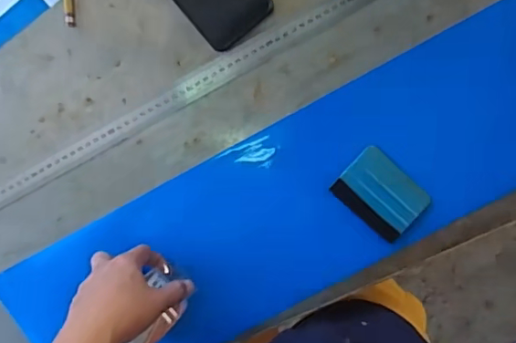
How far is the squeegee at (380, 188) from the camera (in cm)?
60.0
